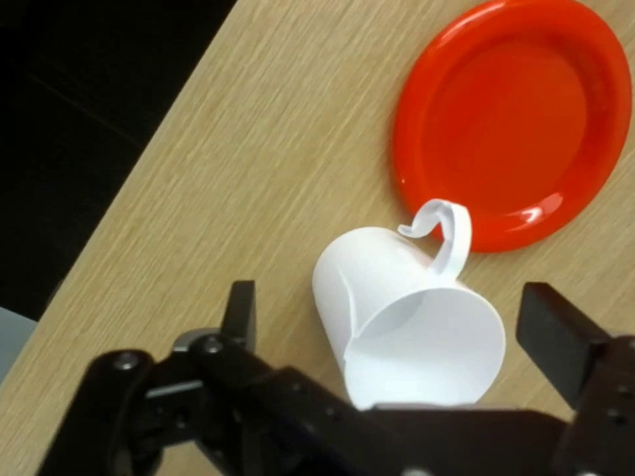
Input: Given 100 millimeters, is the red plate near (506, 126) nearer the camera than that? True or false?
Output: False
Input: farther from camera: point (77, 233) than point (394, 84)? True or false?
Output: True
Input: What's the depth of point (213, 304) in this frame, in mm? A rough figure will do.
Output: 280 millimeters
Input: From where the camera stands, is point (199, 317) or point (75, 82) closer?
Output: Point (199, 317)
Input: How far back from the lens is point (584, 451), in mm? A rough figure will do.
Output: 75 millimeters
